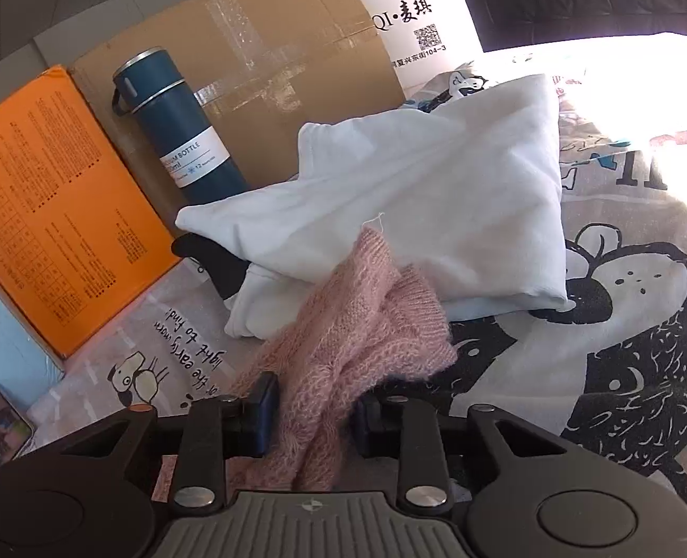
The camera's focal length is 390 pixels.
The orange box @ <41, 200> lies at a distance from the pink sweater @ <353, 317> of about 0.39 m.
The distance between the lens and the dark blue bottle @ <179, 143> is 0.34 m.
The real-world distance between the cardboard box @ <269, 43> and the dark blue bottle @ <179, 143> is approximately 0.20 m.
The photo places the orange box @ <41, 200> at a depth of 0.32 m.
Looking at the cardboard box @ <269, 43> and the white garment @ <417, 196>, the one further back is the cardboard box.
